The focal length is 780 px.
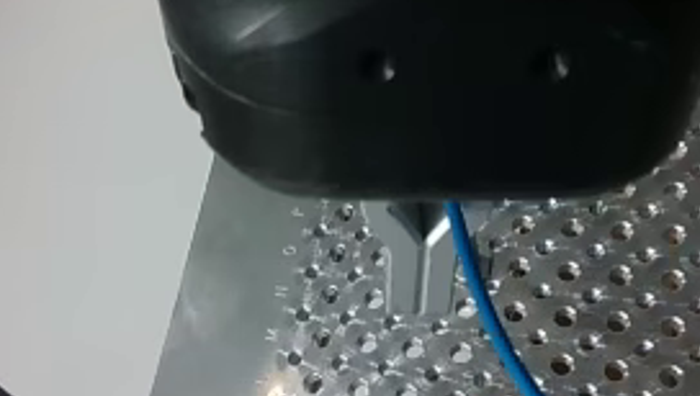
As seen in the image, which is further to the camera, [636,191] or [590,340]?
[636,191]

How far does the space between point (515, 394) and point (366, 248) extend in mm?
91

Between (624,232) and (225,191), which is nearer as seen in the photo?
(624,232)

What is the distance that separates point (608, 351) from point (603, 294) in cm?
2.4

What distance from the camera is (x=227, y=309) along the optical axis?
34.7cm

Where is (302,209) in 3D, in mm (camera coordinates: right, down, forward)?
(-22, 5, 363)

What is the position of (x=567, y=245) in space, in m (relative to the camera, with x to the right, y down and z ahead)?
(0.091, 0.020, 0.328)

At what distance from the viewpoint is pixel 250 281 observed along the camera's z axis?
0.351 meters

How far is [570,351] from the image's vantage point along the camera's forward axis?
30.8 centimetres

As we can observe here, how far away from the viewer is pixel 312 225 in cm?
35.8

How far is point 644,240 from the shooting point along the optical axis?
0.322 metres

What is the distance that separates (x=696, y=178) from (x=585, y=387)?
10.2 centimetres

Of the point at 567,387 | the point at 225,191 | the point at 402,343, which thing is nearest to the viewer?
the point at 567,387

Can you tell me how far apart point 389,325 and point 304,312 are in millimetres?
38

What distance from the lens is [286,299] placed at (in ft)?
1.129

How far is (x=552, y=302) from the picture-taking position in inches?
12.53

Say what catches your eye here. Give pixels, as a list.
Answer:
- blue cable (528,389)

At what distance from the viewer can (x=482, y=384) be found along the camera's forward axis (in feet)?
1.024
